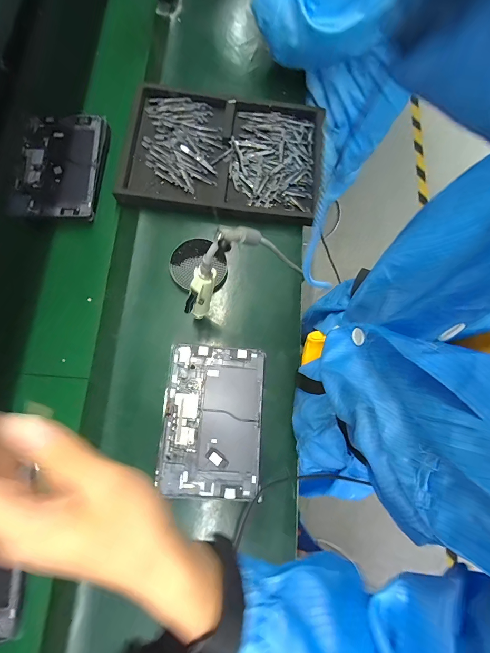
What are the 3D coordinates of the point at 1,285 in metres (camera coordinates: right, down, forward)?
(-0.535, -0.091, 0.677)

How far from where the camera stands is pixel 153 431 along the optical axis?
56.3cm

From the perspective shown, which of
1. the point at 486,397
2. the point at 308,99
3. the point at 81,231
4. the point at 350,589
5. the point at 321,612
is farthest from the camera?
the point at 308,99

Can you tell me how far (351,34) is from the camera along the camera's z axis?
620mm

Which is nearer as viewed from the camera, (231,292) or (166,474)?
(166,474)

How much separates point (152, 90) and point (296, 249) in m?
0.497

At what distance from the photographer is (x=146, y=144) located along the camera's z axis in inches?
26.80

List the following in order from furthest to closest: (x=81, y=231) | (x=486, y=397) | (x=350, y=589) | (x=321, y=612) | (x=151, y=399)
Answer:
(x=81, y=231)
(x=151, y=399)
(x=350, y=589)
(x=321, y=612)
(x=486, y=397)

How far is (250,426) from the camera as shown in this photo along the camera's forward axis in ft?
1.799

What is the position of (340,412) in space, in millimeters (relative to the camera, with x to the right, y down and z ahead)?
(116, 106, 377)

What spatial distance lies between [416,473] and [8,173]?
89.7cm

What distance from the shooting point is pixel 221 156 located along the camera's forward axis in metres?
0.686

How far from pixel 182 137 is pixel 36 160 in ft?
1.020

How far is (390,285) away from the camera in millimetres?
310

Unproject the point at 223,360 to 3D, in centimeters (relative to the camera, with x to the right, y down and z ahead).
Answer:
(-3.9, 6.4, 56.8)

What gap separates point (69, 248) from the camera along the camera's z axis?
62.4 centimetres

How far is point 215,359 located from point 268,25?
29.54 inches

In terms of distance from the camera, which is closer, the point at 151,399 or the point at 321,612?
the point at 321,612

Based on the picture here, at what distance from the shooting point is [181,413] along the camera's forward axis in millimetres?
541

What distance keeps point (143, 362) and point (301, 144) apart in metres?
0.583

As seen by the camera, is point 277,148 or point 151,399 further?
point 277,148

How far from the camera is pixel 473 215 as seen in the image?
0.218m

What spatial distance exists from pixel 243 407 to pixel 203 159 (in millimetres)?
537
